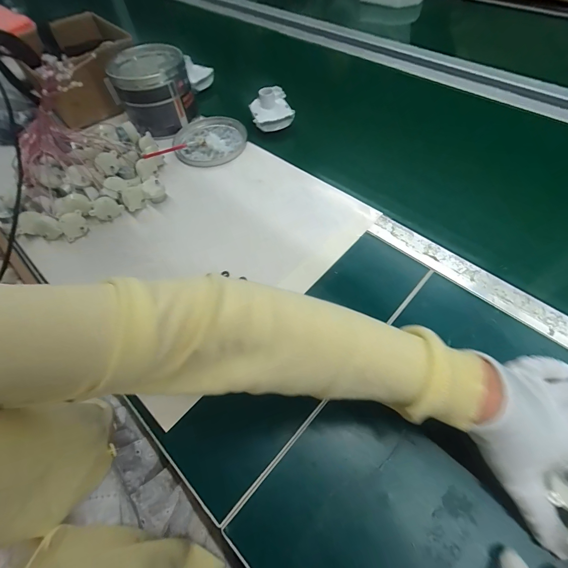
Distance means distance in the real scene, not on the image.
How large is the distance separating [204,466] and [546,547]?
0.28 meters

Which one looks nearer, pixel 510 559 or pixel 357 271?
pixel 510 559

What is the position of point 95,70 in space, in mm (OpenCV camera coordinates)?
(-328, -372, 516)

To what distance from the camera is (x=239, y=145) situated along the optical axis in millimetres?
518

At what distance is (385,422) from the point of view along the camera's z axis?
11.05 inches

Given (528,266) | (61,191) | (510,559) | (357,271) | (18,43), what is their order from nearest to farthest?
(510,559)
(357,271)
(61,191)
(18,43)
(528,266)

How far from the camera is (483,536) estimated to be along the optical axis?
0.23m

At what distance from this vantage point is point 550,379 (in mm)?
272

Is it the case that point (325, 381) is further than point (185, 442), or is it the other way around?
point (185, 442)

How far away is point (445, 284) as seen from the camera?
0.36 meters

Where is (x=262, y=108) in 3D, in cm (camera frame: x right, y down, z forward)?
(-4.0, -31.9, 53.8)

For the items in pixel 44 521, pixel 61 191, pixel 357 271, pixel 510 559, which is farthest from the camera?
pixel 61 191

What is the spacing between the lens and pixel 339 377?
0.22 meters

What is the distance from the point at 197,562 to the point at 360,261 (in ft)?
1.28

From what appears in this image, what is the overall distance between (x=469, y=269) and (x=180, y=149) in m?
0.48

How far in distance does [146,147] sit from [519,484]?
0.60 meters

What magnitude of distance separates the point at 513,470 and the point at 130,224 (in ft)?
1.70

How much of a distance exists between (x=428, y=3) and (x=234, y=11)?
1.915 ft

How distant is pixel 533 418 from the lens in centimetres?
22.1

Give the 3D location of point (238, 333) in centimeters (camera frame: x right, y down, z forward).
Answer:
(-3.2, 3.5, 20.9)

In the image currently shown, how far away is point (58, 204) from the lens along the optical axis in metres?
0.41

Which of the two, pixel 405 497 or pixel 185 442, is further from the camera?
pixel 185 442

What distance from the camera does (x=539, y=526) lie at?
0.23 meters
